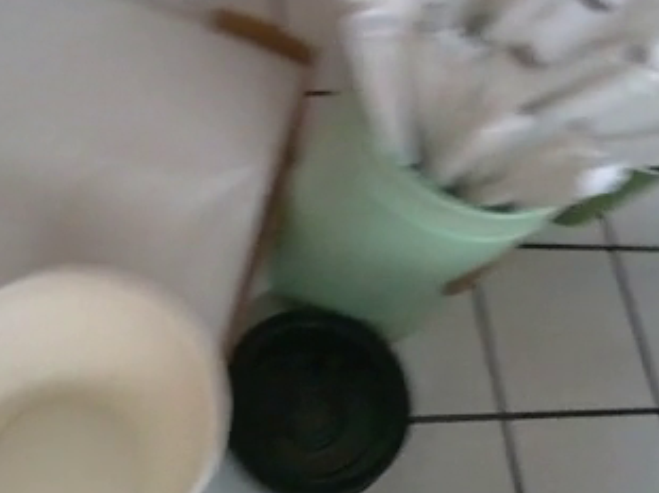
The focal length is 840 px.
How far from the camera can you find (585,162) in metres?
0.26

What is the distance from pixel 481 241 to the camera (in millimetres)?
336

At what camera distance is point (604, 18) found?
0.29 m

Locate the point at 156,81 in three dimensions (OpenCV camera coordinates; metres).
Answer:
(-0.091, -0.086, 0.430)

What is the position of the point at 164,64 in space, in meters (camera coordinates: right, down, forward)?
(-0.087, -0.097, 0.435)

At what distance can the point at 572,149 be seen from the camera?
0.862ft

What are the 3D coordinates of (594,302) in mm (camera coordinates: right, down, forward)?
(155, 32, 513)

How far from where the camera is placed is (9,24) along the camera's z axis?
1.362 feet

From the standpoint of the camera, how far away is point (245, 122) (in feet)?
1.43

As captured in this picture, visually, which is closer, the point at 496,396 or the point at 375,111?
the point at 375,111

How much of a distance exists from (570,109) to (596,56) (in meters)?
0.02

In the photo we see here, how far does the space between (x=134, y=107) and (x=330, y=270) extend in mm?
131

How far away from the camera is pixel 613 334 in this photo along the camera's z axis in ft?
1.67

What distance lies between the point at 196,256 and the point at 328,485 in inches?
4.72

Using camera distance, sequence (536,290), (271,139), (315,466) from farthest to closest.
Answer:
(536,290)
(271,139)
(315,466)

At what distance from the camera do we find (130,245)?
0.39 metres

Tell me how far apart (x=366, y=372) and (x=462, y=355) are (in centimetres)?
7.9

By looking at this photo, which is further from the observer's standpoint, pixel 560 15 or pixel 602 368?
pixel 602 368

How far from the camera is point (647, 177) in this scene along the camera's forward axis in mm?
446

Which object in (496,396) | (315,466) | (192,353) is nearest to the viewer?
(192,353)

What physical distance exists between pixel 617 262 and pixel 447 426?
0.536 ft

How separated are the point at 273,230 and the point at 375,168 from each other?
10.7cm

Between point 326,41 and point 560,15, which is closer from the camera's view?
point 560,15
